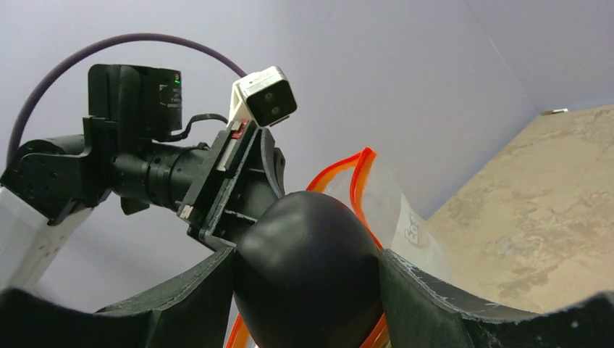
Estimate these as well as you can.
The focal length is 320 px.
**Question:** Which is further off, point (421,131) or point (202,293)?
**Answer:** point (421,131)

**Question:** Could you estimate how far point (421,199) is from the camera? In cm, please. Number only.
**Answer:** 68.9

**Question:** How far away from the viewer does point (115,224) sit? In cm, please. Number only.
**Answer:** 60.7

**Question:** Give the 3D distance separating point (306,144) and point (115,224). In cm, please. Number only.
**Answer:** 40.7

